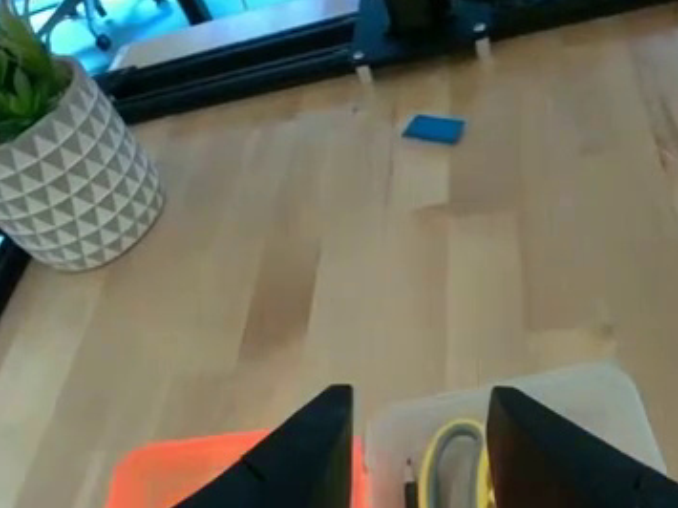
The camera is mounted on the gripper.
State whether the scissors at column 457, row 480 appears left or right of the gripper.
right

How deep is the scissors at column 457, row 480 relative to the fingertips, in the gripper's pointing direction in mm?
165 millimetres

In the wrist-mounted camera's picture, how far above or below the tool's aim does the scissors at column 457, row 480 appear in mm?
129 millimetres down

